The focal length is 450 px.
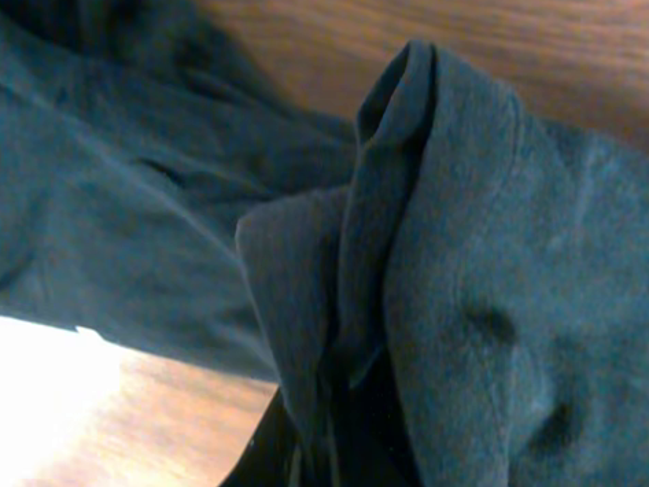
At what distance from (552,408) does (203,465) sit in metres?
0.18

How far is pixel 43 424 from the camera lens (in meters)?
0.26

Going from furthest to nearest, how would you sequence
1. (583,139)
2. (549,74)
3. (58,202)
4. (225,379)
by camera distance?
(225,379), (58,202), (549,74), (583,139)

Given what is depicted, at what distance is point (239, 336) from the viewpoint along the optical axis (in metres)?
0.20

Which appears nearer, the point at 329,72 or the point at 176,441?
the point at 329,72

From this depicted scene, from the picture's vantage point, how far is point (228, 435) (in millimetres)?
238

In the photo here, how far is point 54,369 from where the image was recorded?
251mm

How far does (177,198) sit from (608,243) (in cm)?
16.8

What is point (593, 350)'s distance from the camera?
0.17 meters

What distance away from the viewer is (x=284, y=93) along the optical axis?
0.20 m

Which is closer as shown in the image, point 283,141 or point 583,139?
point 583,139

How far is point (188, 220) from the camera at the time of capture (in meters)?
0.19

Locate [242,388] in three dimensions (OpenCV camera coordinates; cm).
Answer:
(-4.3, 7.6, 23.0)

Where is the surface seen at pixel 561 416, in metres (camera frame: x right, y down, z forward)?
(0.090, 0.065, 0.169)

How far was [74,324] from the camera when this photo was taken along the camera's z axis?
0.722 feet

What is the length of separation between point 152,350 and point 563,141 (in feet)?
0.65

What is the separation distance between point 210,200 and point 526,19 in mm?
147

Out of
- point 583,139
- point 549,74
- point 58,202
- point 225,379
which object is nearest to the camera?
point 583,139

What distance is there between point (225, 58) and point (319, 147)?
2.38 inches

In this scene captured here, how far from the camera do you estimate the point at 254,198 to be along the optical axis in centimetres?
18.8

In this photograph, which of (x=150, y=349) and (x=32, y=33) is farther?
(x=150, y=349)

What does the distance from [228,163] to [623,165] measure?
0.15 metres

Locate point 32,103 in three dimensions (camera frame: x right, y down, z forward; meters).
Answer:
(-0.130, -0.062, 0.193)
